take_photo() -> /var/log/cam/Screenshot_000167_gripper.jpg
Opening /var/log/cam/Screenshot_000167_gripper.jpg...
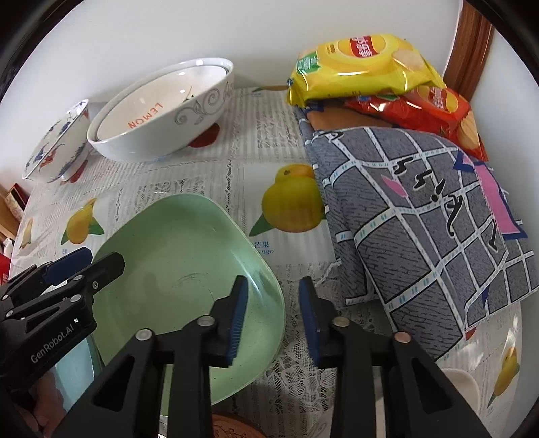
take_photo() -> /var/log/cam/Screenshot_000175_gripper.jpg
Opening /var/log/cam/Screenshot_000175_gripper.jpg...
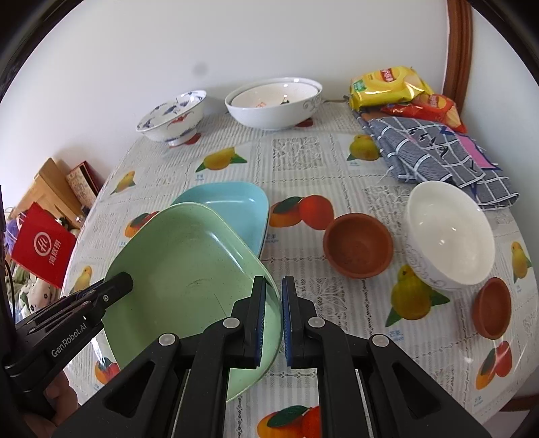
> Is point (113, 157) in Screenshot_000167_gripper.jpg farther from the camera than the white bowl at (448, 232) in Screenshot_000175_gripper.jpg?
no
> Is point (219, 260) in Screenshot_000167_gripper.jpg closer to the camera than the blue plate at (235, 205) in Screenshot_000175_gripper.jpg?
yes
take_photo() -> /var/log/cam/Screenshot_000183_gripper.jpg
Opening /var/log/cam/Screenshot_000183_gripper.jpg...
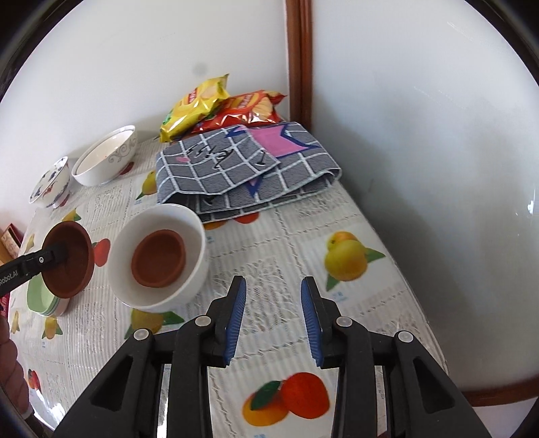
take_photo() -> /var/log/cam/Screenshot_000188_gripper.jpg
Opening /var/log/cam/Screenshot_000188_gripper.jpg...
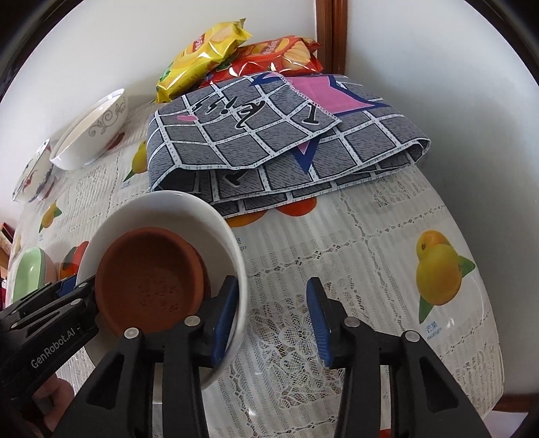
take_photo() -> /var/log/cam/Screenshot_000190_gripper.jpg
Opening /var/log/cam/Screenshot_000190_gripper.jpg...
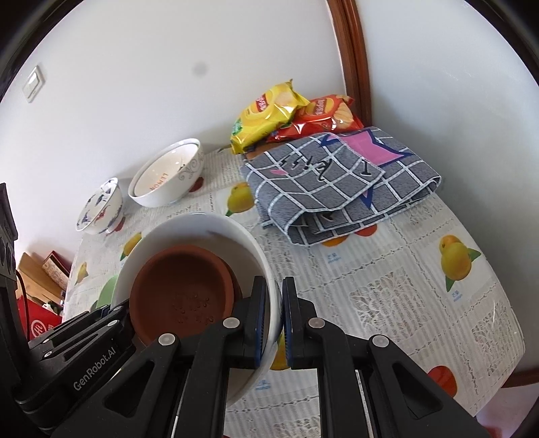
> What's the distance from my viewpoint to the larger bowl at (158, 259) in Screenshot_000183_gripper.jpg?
about 20.1 centimeters
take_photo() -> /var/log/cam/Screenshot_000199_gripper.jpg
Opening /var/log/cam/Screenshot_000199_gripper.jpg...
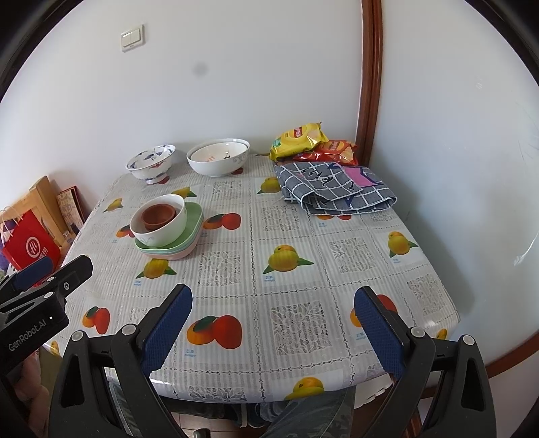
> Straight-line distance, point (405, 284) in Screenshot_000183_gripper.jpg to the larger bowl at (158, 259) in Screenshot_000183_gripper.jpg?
about 28.4 centimeters
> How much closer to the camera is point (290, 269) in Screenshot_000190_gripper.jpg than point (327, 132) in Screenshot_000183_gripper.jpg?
24.1 centimeters
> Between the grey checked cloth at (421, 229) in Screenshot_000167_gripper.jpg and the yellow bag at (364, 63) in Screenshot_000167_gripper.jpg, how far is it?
about 18.3 centimeters
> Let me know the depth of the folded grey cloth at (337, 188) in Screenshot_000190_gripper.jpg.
about 27.3 centimeters
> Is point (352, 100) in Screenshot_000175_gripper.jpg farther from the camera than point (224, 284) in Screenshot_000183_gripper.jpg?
yes
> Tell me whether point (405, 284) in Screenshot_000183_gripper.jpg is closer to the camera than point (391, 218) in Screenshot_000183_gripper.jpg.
yes
